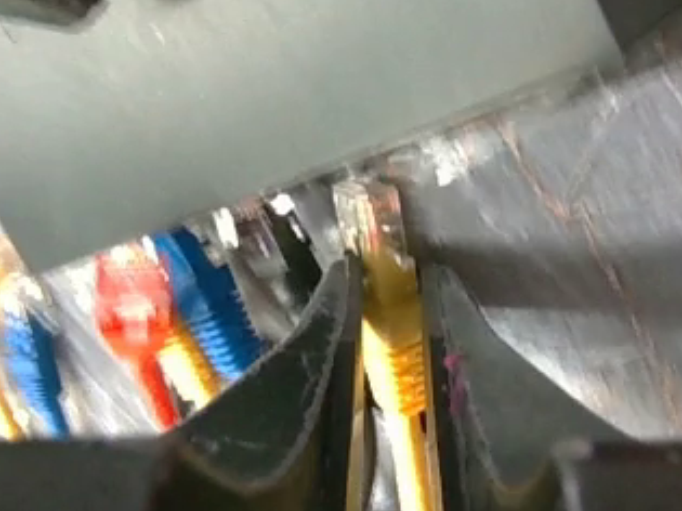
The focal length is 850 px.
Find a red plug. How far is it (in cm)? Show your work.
Pixel: (135, 306)
Endpoints: (105, 338), (170, 335)
Span in pixels = sqrt((170 - 105)**2 + (338 - 335)**2) = 65 px
Actual span ~ 1.3 cm
Depth = focal length * actual span / span in pixels = 850 * 1.3 / 65 = 17.0 cm
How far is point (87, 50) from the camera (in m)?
0.144
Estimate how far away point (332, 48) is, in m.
0.110
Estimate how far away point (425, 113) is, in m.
0.105
